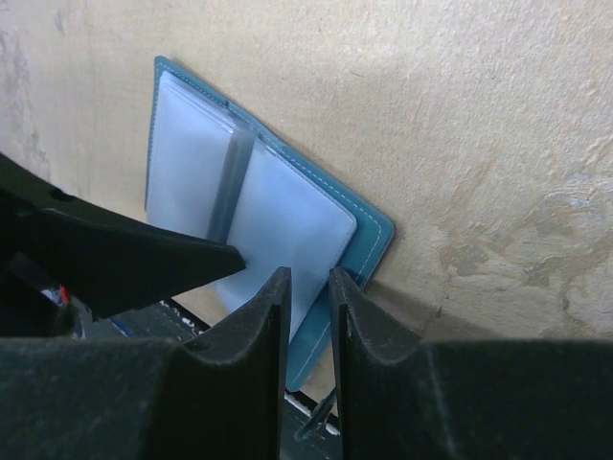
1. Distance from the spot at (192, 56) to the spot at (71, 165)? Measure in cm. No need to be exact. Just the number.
22
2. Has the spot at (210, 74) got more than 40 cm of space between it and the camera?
No.
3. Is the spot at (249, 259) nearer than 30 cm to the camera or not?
Yes.
